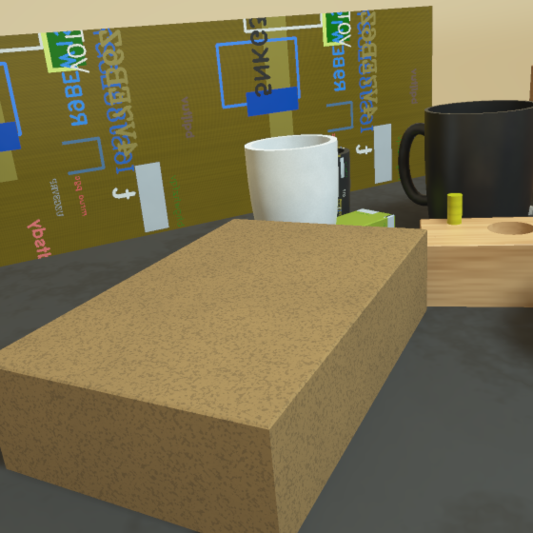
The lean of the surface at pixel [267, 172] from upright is 1 deg.
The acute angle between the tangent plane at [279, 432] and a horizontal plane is 90 deg.
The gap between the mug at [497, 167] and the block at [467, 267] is 5 centimetres.
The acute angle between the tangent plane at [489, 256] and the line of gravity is 0 deg.
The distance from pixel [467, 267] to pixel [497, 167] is 12 centimetres.
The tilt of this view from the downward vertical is 70 deg.
